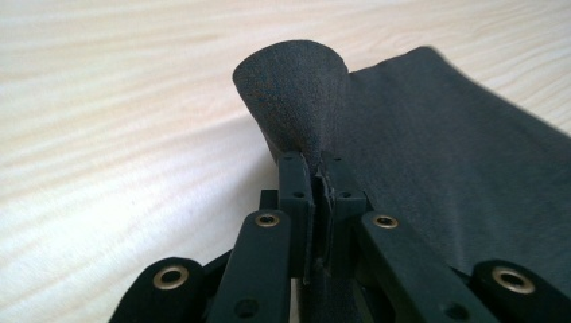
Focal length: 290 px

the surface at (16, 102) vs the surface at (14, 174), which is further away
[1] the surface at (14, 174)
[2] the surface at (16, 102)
[2]
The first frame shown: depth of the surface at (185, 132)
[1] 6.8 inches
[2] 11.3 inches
[1]
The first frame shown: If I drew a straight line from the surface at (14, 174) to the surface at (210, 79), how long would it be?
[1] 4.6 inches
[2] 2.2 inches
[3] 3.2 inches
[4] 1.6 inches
[1]
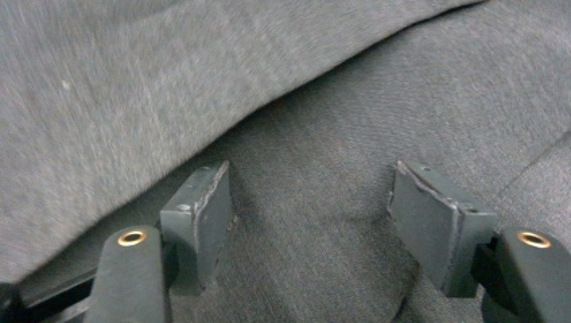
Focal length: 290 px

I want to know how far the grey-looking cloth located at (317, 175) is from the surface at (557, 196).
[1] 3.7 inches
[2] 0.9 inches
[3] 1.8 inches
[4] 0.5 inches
[1]
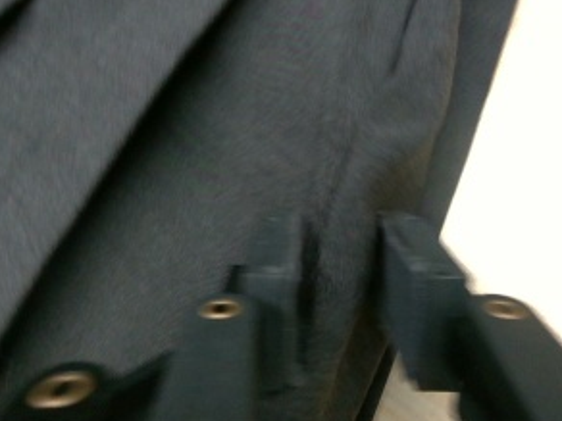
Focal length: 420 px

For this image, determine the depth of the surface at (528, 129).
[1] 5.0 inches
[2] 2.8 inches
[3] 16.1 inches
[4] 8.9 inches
[1]
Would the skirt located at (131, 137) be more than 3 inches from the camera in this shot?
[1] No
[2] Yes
[2]
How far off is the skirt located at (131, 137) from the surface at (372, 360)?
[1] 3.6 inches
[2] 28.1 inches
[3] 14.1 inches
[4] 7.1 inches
[1]
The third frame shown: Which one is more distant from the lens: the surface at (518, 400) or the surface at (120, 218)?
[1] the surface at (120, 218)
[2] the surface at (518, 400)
[1]
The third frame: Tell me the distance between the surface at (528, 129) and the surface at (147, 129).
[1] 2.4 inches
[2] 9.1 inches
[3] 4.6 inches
[3]
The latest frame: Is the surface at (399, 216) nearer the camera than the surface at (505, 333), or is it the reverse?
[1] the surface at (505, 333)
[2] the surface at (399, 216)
[1]
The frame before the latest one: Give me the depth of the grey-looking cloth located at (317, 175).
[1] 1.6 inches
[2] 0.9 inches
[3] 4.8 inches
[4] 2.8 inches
[3]
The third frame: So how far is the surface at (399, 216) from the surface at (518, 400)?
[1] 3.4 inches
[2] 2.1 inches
[2]
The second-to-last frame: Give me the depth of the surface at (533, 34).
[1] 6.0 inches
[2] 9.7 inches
[1]
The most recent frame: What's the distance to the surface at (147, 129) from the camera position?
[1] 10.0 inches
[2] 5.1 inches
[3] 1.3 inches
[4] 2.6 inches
[2]
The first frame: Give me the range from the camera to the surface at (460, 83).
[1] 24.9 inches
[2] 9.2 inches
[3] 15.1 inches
[2]
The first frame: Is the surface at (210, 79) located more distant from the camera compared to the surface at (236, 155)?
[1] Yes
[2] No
[1]
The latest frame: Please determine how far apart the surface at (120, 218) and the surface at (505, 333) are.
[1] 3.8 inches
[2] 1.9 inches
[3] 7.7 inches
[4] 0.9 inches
[1]
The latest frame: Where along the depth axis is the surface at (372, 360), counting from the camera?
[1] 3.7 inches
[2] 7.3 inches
[1]
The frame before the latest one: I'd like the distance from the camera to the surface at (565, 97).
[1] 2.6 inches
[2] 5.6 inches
[2]
